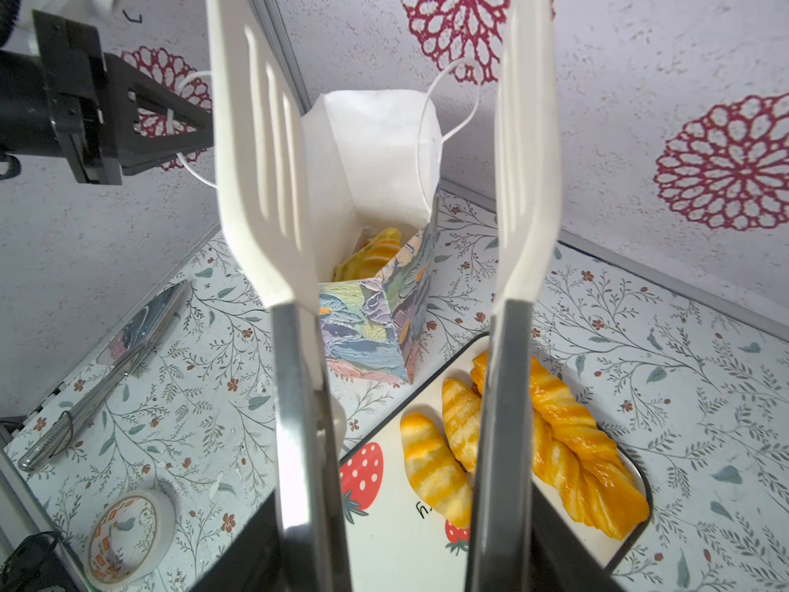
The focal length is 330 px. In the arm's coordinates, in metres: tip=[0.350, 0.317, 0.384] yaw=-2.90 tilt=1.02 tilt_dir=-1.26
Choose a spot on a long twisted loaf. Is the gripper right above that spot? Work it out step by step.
Long twisted loaf: at (576, 450)
Spot straight below the gripper: (440, 500)
Offset right in the picture ≈ 0.158 m
Offset up in the picture ≈ 0.048 m
Picture right, in the arm's axes = (cos(yaw), sin(yaw)) = (cos(-2.90), sin(-2.90)) = (-0.971, -0.239)
Picture up, in the arm's axes = (-sin(yaw), cos(yaw)) = (0.239, -0.971)
Move = offset right × picture right + offset up × picture up = 0.158 × (-0.971, -0.239) + 0.048 × (0.239, -0.971) = (-0.142, -0.084) m
Goal = tip + move = (0.350, 0.317) + (-0.142, -0.084) = (0.208, 0.233) m
Length of the move = √((-0.142)² + (-0.084)²) = 0.165 m
Lined up (within 0.02 m)? 0.165 ≥ 0.02, so no
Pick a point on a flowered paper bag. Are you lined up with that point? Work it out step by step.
Flowered paper bag: at (379, 316)
Spot straight below the gripper: (440, 500)
Offset right in the picture ≈ -0.043 m
Offset up in the picture ≈ 0.127 m
Picture right, in the arm's axes = (cos(yaw), sin(yaw)) = (cos(-2.90), sin(-2.90)) = (-0.971, -0.239)
Picture up, in the arm's axes = (-sin(yaw), cos(yaw)) = (0.239, -0.971)
Move = offset right × picture right + offset up × picture up = -0.043 × (-0.971, -0.239) + 0.127 × (0.239, -0.971) = (0.072, -0.113) m
Goal = tip + move = (0.350, 0.317) + (0.072, -0.113) = (0.422, 0.204) m
Length of the move = √(0.072² + (-0.113)²) = 0.134 m
Lined up (within 0.02 m)? 0.134 ≥ 0.02, so no
